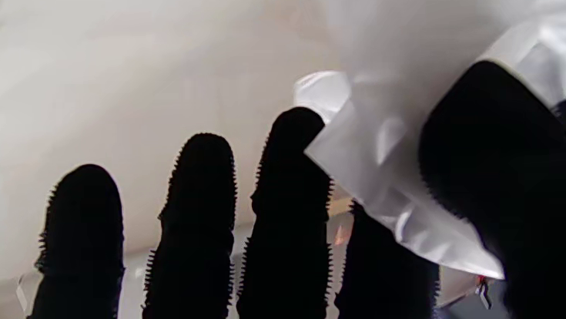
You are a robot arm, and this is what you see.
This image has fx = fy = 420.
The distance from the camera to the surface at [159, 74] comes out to 0.63 m.
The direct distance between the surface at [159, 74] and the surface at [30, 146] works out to 0.21 m.
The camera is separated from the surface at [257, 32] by 0.66 m.
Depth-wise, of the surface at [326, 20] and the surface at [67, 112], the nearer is the surface at [67, 112].
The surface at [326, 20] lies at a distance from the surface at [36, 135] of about 0.47 m.
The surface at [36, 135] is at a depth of 0.59 m.
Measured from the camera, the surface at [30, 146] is 0.59 m away.
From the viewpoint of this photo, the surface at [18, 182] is 0.60 m away.
